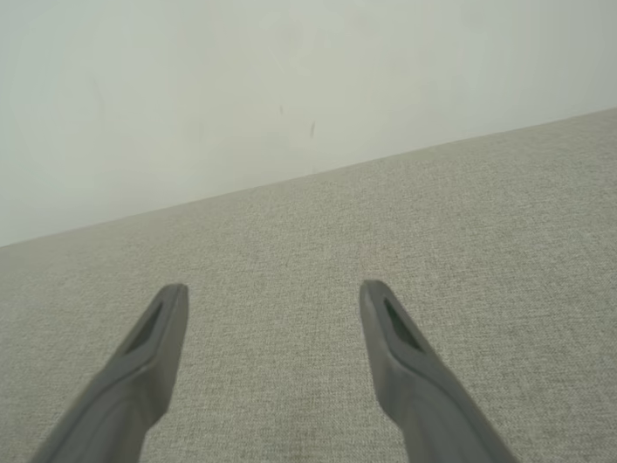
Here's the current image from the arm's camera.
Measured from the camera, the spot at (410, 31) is 21.1 in away.
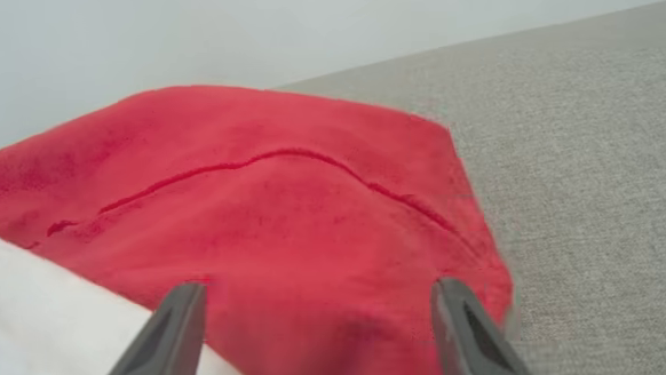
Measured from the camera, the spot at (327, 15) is 23.2 in away.
